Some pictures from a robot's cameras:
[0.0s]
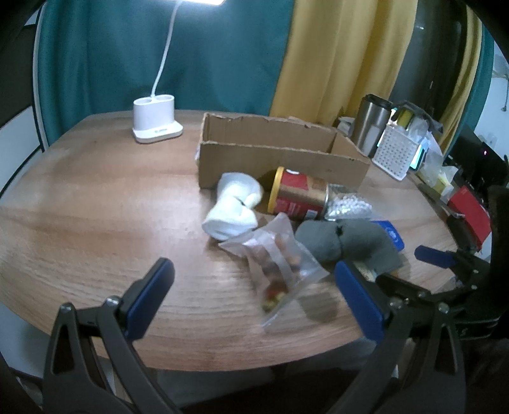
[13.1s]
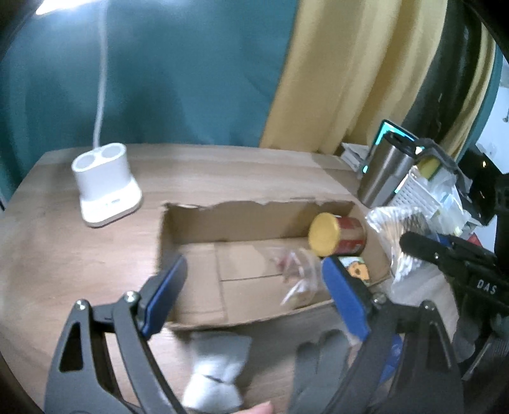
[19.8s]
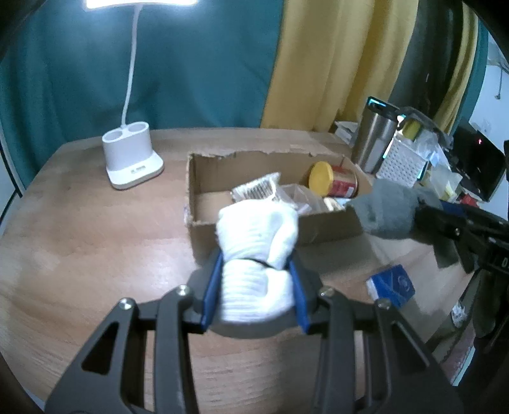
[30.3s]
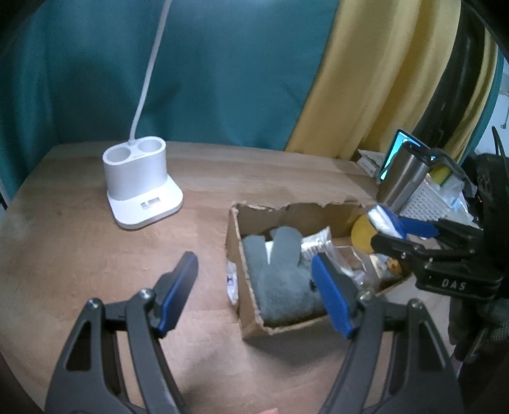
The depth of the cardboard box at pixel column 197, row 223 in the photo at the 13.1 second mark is 209 mm.
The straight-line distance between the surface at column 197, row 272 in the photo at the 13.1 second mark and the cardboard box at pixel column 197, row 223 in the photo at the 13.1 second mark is 56 mm.
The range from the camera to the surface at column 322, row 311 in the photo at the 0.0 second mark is 155 mm.
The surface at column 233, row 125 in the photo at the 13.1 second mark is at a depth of 400 mm.
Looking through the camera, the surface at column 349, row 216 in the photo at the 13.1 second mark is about 268 mm away.
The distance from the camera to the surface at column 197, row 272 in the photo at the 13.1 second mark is 205 mm.
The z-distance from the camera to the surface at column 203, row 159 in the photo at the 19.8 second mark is 244 mm.
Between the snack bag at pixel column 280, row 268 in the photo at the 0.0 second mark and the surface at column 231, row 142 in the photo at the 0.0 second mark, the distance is 246 mm.
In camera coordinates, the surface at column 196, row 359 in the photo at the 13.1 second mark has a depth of 124 mm.
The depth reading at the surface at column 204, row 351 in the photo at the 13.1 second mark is 128 mm.
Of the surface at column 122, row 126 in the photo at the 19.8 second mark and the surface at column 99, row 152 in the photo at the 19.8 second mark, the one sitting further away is the surface at column 99, row 152 in the photo at the 19.8 second mark.
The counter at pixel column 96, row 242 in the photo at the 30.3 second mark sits 176 mm from the camera.
